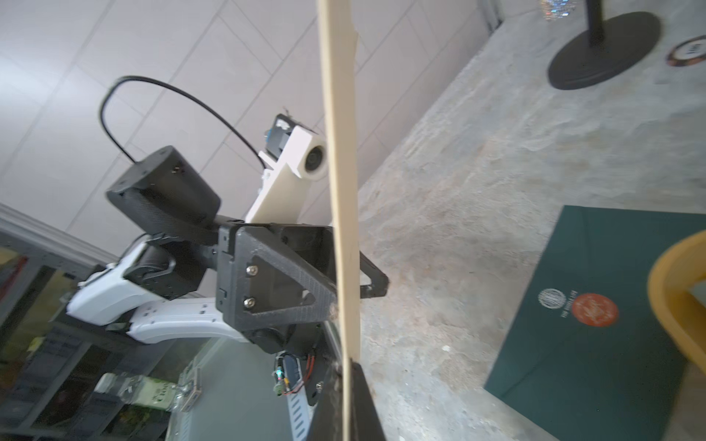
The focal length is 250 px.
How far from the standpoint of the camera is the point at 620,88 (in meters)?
0.325

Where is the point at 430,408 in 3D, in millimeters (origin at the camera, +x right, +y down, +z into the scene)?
(102, 190, 287)

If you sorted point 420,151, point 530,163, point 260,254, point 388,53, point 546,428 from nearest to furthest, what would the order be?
point 260,254, point 546,428, point 530,163, point 420,151, point 388,53

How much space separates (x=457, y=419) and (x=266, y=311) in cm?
23.9

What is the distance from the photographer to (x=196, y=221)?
0.230 meters

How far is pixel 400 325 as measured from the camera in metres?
0.368

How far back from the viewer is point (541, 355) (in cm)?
24.5

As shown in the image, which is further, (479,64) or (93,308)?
(479,64)

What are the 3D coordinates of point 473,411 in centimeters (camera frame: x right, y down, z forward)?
(13.8, 17.4, 25.8)

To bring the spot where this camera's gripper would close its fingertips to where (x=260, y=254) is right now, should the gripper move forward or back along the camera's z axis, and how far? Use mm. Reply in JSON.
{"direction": "forward", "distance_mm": 72}

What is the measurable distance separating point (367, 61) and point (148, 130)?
52.0 cm

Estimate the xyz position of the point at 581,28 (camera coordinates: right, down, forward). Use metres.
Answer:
(0.407, -0.328, 0.422)

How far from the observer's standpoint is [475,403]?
0.261 m

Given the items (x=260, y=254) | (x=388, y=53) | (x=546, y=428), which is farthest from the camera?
(x=388, y=53)

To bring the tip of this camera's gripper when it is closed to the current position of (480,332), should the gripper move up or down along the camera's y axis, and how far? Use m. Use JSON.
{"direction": "down", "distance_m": 0.058}

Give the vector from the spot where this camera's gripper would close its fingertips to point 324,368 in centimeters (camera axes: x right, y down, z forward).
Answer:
(-2.9, 15.4, 30.8)

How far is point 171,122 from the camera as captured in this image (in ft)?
1.770

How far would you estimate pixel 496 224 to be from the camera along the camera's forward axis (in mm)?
345

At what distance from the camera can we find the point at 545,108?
387 mm

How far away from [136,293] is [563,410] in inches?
17.22

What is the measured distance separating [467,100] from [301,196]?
1.608 feet

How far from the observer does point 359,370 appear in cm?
8.8

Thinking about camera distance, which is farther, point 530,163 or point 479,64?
point 479,64

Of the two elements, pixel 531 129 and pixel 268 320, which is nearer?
pixel 268 320

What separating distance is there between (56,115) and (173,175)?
51.9 centimetres

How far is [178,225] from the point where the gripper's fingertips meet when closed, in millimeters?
199

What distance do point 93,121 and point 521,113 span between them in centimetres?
81.1
